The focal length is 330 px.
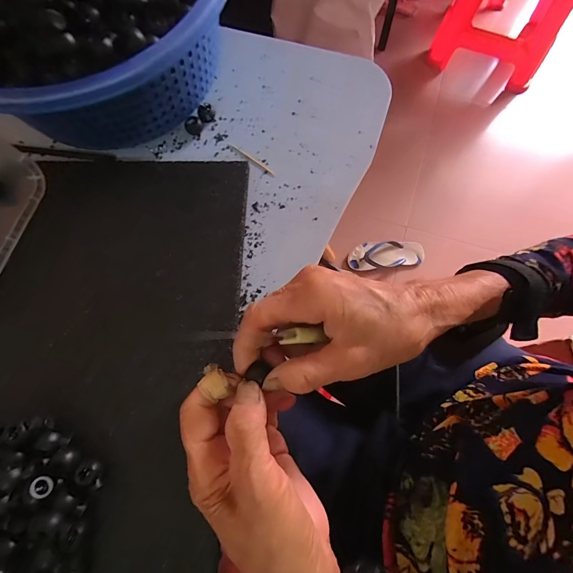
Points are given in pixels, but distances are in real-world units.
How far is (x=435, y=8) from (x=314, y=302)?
2.107 meters

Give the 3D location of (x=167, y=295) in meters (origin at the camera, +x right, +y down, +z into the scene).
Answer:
(-0.101, 0.008, 0.277)

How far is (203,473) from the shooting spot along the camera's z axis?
0.184 metres

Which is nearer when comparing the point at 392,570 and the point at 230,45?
the point at 392,570

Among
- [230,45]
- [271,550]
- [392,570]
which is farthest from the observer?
[230,45]

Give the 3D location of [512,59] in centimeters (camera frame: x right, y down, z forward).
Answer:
(91.1, -91.5, 131.0)

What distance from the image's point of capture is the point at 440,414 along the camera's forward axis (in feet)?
1.070

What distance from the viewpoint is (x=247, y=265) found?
29.5 centimetres

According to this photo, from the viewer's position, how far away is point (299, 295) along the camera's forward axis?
7.43 inches

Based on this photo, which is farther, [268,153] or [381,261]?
[381,261]

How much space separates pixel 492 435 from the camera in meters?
0.246

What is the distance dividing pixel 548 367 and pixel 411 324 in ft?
0.884

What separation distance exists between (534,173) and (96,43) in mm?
2324

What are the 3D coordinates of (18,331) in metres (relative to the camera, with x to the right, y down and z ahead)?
(-0.226, 0.038, 0.274)

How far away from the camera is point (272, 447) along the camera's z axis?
0.222 meters

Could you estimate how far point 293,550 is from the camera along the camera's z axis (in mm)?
161

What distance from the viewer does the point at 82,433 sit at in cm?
24.4

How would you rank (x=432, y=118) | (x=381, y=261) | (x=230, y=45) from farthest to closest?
(x=432, y=118) → (x=381, y=261) → (x=230, y=45)

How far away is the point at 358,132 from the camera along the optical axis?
13.11 inches

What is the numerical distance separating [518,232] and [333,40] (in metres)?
1.708

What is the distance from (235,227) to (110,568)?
0.263 meters

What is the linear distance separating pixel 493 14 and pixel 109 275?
7.299 feet

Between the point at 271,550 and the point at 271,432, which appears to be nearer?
the point at 271,550
